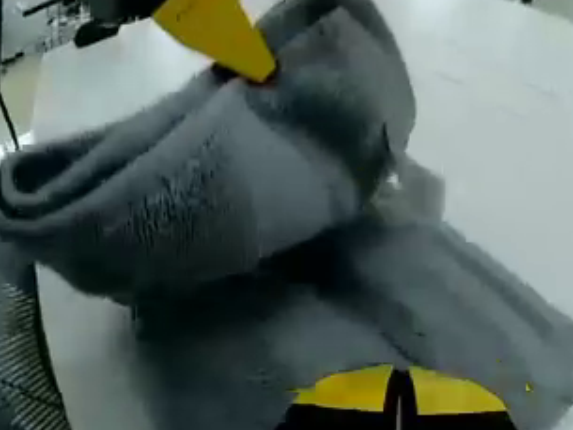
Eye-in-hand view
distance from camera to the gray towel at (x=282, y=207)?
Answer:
13.5 cm
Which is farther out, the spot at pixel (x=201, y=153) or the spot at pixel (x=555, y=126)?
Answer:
The spot at pixel (x=555, y=126)
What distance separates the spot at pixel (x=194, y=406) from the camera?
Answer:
15.2 cm
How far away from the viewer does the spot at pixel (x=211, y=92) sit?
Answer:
13.5 cm
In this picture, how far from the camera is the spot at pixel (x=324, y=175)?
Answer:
14.1 cm
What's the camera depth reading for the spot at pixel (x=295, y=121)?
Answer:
13.5 cm
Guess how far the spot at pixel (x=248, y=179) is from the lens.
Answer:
12.9 cm
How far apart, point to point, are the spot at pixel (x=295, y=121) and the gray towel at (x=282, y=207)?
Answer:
3.0 cm
